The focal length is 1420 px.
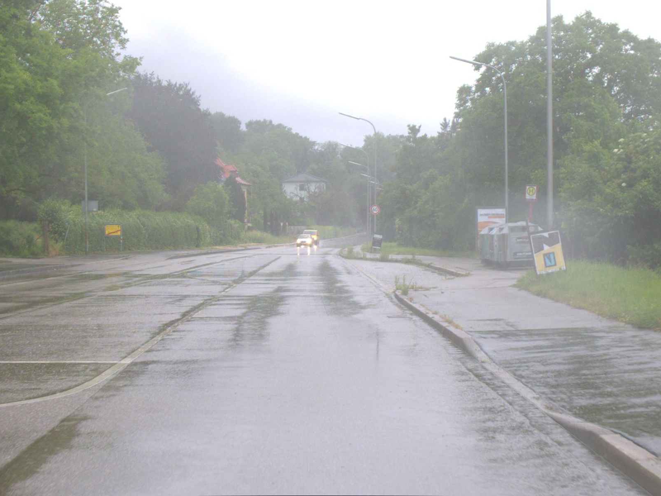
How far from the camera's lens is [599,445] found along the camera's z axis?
375 inches

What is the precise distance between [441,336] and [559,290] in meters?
7.42

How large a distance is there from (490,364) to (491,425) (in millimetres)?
4561

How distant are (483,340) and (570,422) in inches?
247

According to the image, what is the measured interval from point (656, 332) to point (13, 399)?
9106 millimetres

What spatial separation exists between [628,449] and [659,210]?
37897 millimetres

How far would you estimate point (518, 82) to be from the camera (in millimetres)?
74778

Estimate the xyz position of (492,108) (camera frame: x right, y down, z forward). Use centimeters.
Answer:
(808, -687, 7062)

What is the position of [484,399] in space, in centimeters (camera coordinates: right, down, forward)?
(137, 133, 1256)

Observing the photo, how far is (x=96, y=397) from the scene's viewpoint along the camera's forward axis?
11.9 meters

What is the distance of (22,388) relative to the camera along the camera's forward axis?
1102 centimetres

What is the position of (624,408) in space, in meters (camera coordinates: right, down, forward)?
(2.29, 1.24, 11.02)

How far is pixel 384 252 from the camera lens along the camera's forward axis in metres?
77.3

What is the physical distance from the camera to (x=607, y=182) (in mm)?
46483

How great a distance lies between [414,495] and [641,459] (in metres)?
1.49

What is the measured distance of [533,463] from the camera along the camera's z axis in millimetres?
9022

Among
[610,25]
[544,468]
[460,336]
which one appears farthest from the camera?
[610,25]

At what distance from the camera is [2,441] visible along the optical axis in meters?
10.6

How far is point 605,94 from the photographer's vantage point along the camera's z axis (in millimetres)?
73287

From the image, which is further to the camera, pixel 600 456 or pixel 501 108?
pixel 501 108

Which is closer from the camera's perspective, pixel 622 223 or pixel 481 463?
pixel 481 463

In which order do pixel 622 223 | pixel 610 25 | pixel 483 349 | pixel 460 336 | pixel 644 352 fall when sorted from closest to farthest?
pixel 644 352, pixel 483 349, pixel 460 336, pixel 622 223, pixel 610 25

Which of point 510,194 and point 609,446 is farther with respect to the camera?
point 510,194
